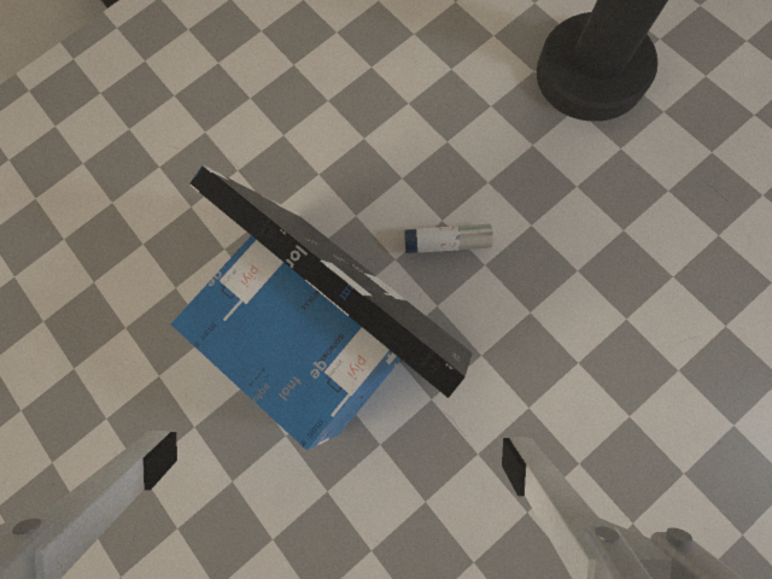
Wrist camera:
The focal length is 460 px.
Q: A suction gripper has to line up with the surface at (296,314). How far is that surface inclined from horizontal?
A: approximately 0°
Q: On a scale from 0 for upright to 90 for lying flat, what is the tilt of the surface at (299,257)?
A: approximately 77°
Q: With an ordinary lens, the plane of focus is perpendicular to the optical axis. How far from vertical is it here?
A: approximately 76°
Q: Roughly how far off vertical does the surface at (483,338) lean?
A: approximately 90°
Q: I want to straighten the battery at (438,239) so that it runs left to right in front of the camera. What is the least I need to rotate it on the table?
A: approximately 3°
